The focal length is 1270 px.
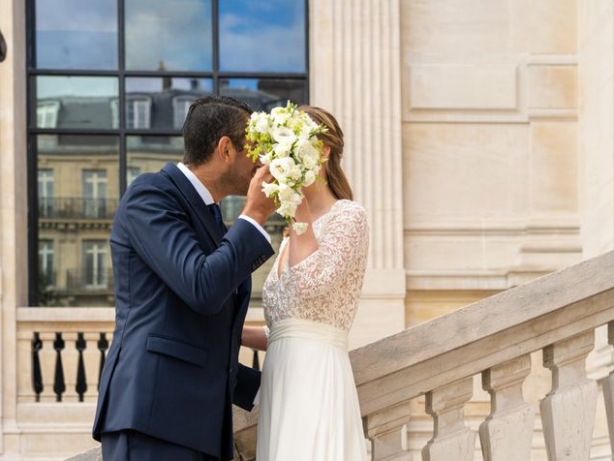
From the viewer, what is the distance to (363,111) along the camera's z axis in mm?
9507

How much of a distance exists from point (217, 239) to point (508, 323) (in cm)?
105

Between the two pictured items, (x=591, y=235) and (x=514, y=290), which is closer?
(x=514, y=290)

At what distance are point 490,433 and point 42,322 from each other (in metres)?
5.61

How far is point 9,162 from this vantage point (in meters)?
9.32

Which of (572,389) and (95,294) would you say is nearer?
(572,389)

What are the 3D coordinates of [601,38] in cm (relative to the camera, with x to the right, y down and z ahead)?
(210, -137, 906)

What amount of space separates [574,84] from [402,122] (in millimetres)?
1342

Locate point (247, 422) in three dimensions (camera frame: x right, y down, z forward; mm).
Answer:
(-210, 679, 4485)

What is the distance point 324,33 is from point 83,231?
7.82 feet

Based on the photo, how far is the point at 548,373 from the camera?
9.20 metres

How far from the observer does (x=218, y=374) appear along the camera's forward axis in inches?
156

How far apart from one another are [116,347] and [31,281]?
5.99 metres

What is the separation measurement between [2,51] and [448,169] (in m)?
3.91

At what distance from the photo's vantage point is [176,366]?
3.89 metres

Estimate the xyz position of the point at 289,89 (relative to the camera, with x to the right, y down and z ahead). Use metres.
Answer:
(-0.14, -1.10, 9.95)

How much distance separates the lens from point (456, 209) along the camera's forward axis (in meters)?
9.55

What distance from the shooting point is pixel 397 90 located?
31.2 feet

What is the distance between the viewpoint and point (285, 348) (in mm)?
4383

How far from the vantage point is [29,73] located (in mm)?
9791
